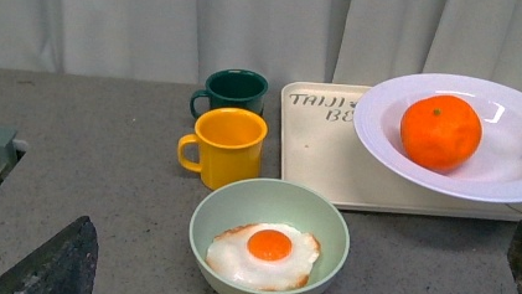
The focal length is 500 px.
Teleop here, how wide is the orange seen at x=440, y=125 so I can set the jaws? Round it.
It measures about 0.08m.
